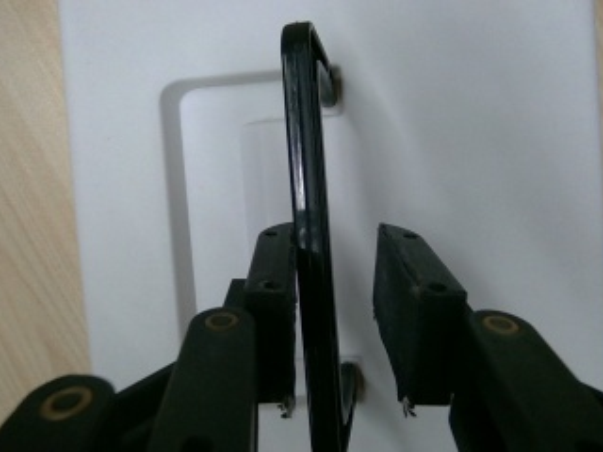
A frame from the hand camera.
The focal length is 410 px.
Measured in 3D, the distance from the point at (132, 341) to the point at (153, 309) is 1.4 cm.
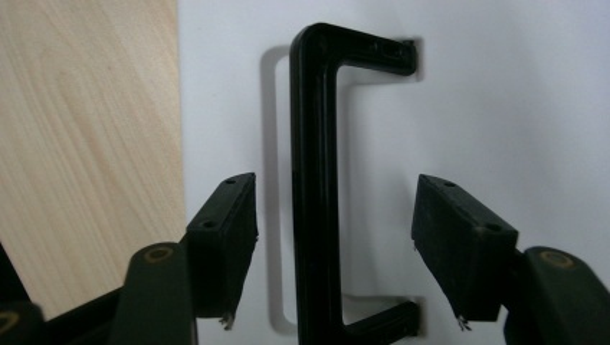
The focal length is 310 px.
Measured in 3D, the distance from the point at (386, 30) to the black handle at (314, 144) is 5.5 cm.
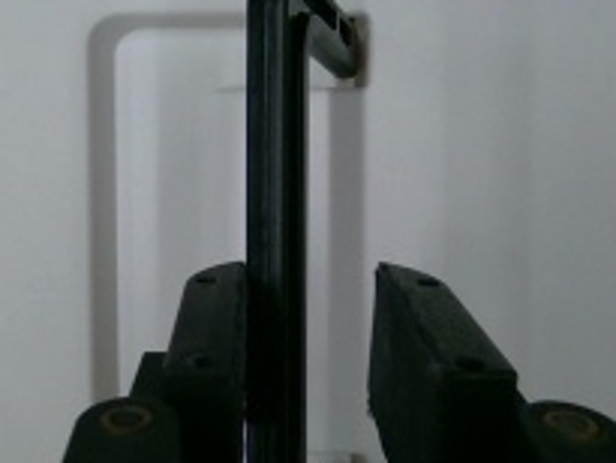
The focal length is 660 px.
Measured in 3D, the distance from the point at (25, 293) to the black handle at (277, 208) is 7.5 cm.
